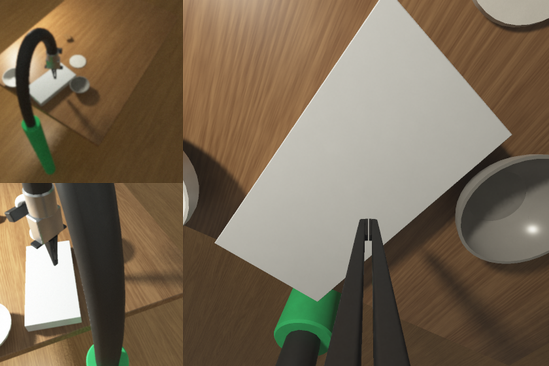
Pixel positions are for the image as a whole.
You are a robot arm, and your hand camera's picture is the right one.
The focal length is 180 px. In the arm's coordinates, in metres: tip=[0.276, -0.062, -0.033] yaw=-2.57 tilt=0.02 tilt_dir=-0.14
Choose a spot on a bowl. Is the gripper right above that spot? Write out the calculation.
Bowl: pixel (506, 210)
Spot straight below the gripper: (369, 201)
Error right in the image ≈ 0.146 m
Error up in the image ≈ -0.024 m
Image right, in the arm's axes = (cos(yaw), sin(yaw)) = (cos(-2.57), sin(-2.57)) = (-0.841, -0.541)
Image up, in the arm's axes = (-sin(yaw), cos(yaw)) = (0.541, -0.841)
Move = error right * image right + error up * image up = 0.146 * (-0.841, -0.541) + (-0.024) * (0.541, -0.841) = (-0.136, -0.059) m
Goal = tip + move = (0.276, -0.062) + (-0.136, -0.059) = (0.140, -0.121) m
Distance to move = sqrt((-0.136)^2 + (-0.059)^2) = 0.148 m
Lined up (within 0.02 m)? 0.148 >= 0.02, so no
